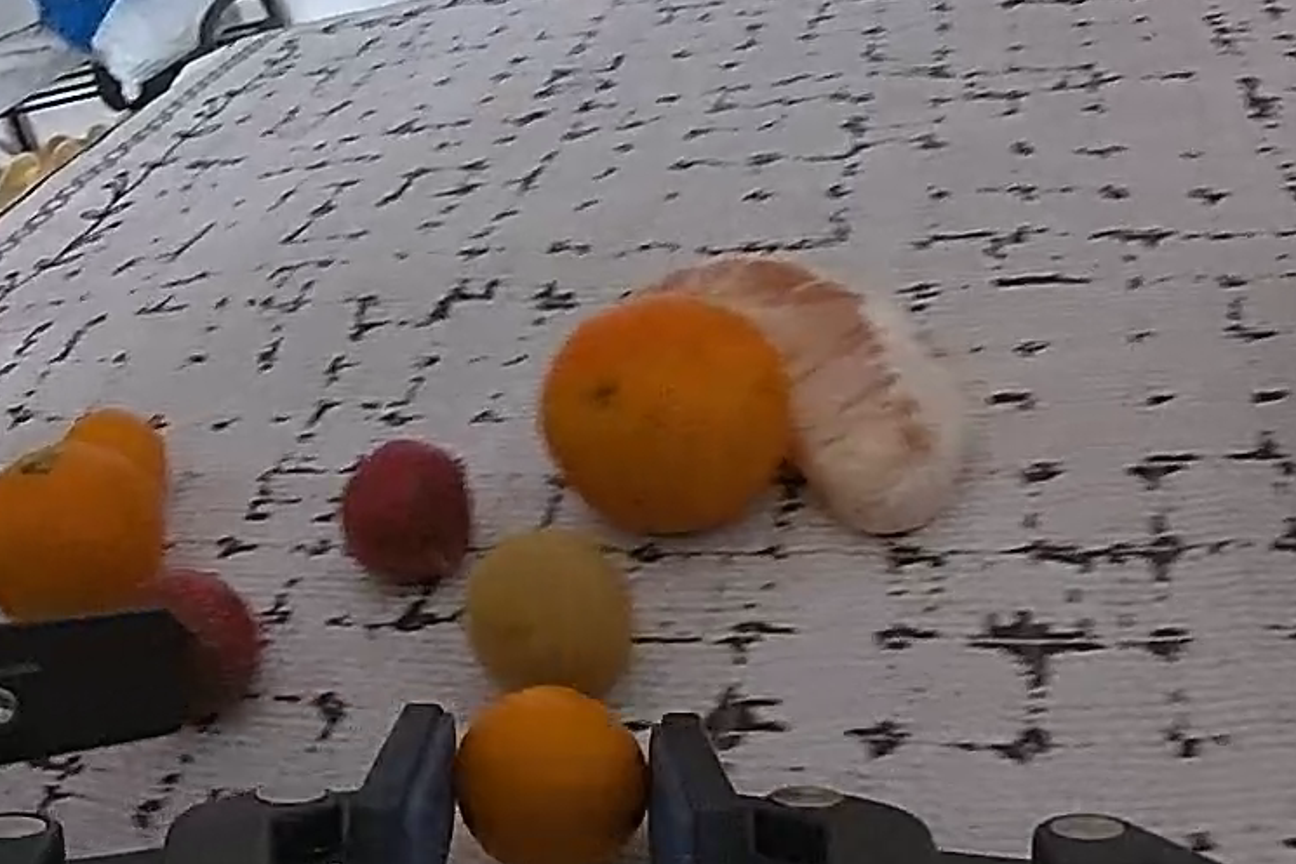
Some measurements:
**Question:** Claim one: the small orange fruit seen at x=663, y=405 sits left of the peeled orange segment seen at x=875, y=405. Claim two: the small orange fruit seen at x=663, y=405 sits right of the peeled orange segment. Which claim is true, the first claim or the second claim?
**Answer:** the first claim

**Question:** In this photo, which edge of the peeled orange segment faces toward the small orange fruit seen at x=663, y=405: right or left?
**Answer:** left

